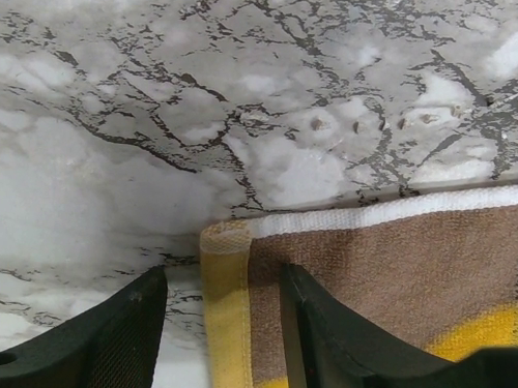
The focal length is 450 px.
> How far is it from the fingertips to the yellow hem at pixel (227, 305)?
0.5 inches
